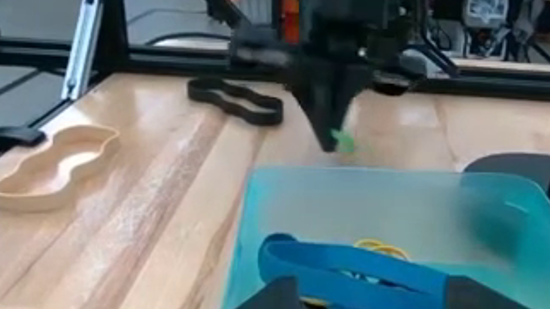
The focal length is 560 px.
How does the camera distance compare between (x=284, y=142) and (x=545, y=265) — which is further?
(x=284, y=142)

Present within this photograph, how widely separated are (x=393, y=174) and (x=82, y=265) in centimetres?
21.5

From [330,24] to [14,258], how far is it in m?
0.310

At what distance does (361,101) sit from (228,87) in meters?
0.161

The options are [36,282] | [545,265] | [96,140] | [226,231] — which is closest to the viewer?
[545,265]

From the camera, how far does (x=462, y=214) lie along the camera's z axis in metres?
0.368

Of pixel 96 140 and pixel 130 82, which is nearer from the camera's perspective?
pixel 96 140

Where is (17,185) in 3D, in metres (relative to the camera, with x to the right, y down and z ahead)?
(-0.208, 0.026, 0.468)

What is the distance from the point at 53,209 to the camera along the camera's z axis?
1.448 feet

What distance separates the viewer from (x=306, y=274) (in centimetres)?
27.7

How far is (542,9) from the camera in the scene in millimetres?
2361

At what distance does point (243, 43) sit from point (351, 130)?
164mm

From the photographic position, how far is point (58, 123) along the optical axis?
1.966 ft

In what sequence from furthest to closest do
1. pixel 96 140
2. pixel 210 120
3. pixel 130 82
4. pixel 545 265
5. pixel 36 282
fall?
pixel 130 82
pixel 210 120
pixel 96 140
pixel 36 282
pixel 545 265

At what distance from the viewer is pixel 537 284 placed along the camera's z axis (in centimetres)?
32.8

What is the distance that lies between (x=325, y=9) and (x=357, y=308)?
287 millimetres

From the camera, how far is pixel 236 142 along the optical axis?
1.840ft

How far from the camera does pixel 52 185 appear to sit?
477 mm

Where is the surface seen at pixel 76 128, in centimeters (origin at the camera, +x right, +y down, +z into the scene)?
(-19.0, -2.3, 55.4)

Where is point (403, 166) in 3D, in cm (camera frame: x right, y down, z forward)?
(12.2, 1.2, 51.6)

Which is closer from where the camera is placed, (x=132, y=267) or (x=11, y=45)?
(x=132, y=267)

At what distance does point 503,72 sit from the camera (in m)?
0.743

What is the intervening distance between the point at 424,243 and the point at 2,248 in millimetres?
293
